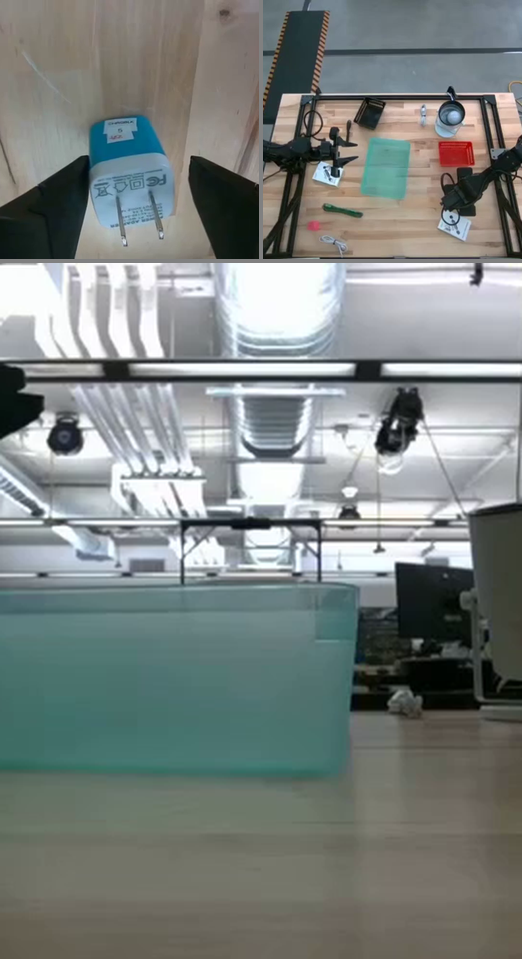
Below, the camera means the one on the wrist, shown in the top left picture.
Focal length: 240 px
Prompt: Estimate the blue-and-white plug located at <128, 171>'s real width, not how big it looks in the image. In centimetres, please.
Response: ~3.1 centimetres

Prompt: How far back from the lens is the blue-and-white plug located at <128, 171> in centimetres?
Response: ~8.6 centimetres

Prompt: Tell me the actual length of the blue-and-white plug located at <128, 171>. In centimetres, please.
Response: ~4.9 centimetres

